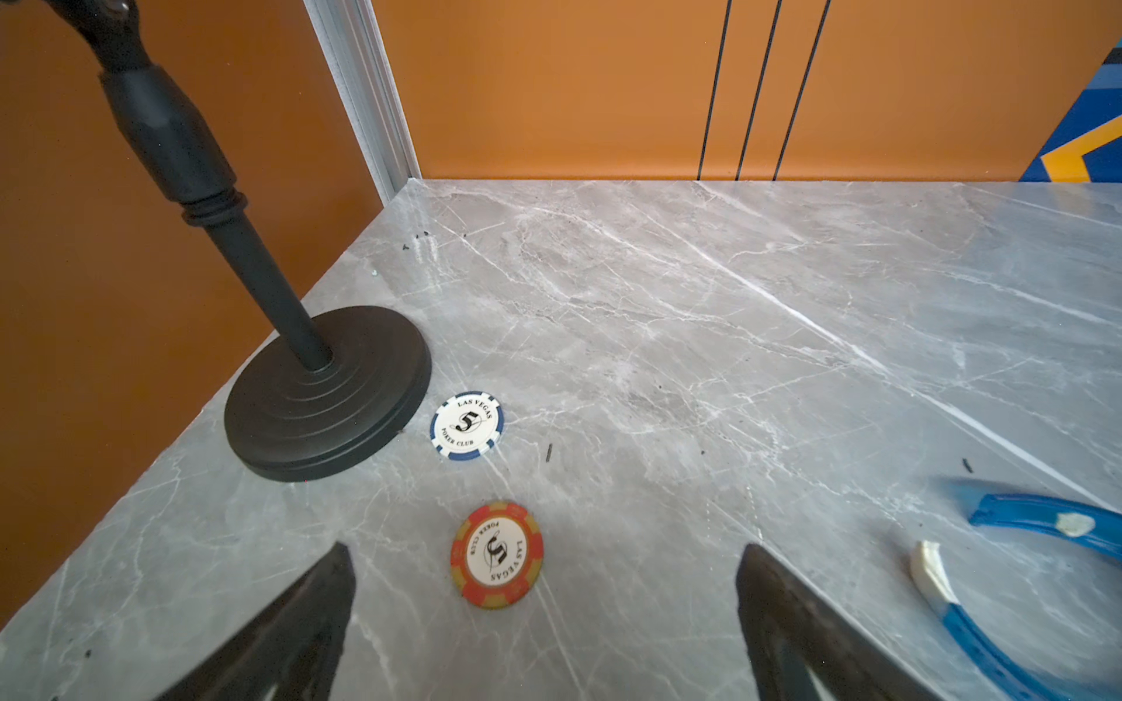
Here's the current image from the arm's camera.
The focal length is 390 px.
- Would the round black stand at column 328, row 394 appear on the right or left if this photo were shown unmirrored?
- left
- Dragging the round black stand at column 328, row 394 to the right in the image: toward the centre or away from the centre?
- toward the centre
